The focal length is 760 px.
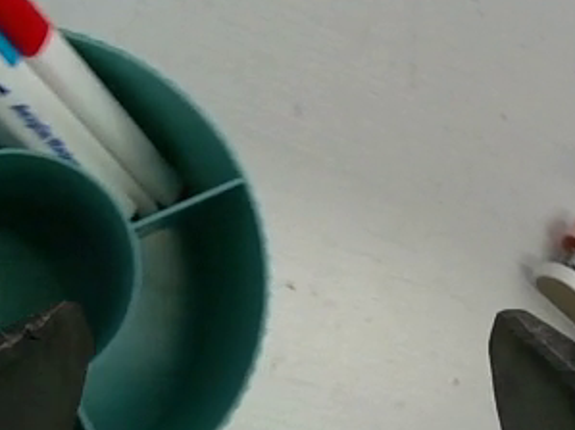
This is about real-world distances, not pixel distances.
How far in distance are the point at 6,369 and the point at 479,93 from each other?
12.44 inches

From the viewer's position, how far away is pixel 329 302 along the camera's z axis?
34.2 centimetres

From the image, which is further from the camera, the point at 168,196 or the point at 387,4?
the point at 387,4

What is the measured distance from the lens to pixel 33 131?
0.216 meters

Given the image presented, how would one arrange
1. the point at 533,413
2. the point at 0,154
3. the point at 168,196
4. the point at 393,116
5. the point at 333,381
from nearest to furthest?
the point at 533,413, the point at 0,154, the point at 168,196, the point at 333,381, the point at 393,116

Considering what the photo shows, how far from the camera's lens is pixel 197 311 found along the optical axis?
0.293 metres

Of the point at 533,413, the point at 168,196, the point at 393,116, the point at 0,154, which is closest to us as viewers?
the point at 533,413

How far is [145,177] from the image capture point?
268mm

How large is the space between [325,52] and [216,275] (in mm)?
135

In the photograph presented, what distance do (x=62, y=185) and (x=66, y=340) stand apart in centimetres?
8.6

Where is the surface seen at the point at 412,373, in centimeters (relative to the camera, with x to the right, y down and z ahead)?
(5.9, 7.4, 35.0)

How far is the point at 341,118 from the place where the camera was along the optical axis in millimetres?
357

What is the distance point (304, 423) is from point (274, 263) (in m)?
0.072

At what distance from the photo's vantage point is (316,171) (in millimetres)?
349

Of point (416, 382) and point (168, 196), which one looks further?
point (416, 382)

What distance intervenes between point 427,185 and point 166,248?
0.447 ft

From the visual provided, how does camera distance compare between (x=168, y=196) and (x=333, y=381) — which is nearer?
(x=168, y=196)

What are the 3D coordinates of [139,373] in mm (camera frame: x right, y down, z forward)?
(-57, 62, 293)

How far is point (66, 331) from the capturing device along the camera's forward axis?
0.468 feet

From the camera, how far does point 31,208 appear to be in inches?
10.41

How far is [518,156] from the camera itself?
15.23 inches

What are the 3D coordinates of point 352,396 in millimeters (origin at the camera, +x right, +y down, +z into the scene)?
(30, 82, 339)

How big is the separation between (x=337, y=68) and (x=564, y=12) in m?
0.143
